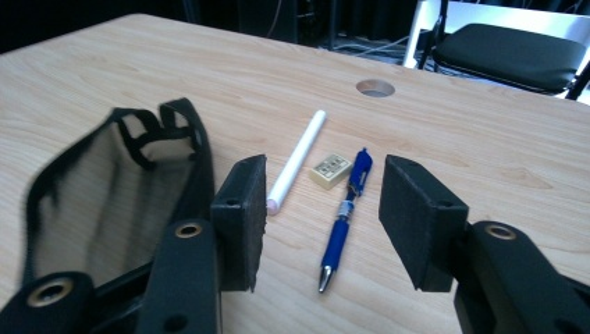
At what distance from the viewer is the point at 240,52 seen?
48.5 centimetres

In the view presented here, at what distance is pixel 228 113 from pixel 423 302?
0.881 ft

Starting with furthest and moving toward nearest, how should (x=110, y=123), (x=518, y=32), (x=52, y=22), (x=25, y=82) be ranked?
1. (x=518, y=32)
2. (x=52, y=22)
3. (x=25, y=82)
4. (x=110, y=123)

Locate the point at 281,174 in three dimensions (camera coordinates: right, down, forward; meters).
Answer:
(-0.011, 0.007, 0.258)

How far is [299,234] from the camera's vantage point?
225 millimetres

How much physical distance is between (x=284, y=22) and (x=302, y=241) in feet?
4.84

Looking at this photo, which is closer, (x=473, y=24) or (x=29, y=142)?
(x=29, y=142)

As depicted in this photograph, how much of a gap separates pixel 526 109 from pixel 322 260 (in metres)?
0.33

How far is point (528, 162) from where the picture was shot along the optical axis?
286 millimetres

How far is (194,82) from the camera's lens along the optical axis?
40.6cm

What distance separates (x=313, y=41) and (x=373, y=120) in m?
1.65

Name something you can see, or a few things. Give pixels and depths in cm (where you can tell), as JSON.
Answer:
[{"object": "blue pen", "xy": [347, 216], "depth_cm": 22.5}, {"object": "white stick", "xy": [298, 160], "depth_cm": 27.2}, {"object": "black mesh pencil case", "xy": [103, 195]}, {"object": "small eraser", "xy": [330, 170], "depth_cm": 25.9}]

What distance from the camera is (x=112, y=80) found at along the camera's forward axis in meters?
0.41

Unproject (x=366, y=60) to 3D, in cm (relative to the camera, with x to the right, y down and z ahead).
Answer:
(11.0, -16.1, 45.9)

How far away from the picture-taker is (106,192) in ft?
0.84

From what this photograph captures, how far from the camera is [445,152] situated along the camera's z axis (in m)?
0.30

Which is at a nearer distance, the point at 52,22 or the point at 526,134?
the point at 526,134

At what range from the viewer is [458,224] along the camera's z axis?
72 millimetres
